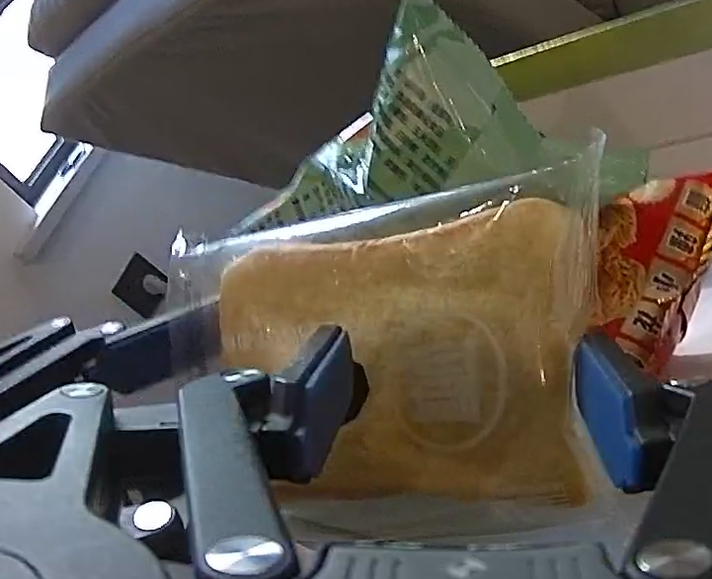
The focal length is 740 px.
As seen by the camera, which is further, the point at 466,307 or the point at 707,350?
the point at 707,350

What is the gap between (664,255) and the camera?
0.207 metres

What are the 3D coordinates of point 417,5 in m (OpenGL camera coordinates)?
(0.017, 0.084, -0.205)

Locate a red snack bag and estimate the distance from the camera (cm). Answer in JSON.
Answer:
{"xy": [662, 264], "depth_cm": 20.6}

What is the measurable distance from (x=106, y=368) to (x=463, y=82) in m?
0.139

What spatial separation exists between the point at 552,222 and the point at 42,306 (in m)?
1.091

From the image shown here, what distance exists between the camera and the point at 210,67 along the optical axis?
628mm

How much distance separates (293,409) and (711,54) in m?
0.226

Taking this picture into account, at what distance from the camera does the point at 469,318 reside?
0.143 m

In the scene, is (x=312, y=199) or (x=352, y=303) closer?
(x=352, y=303)

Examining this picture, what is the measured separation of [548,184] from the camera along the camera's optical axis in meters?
0.153

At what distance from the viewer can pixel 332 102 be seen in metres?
0.685

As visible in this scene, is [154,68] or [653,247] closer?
[653,247]

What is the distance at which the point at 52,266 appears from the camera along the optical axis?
110.7 centimetres

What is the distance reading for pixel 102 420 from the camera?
0.293 ft

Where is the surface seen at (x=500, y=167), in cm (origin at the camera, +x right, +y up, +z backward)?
(4.1, 3.5, -20.5)

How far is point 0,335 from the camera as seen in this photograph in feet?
3.425

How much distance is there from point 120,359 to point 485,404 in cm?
12.7
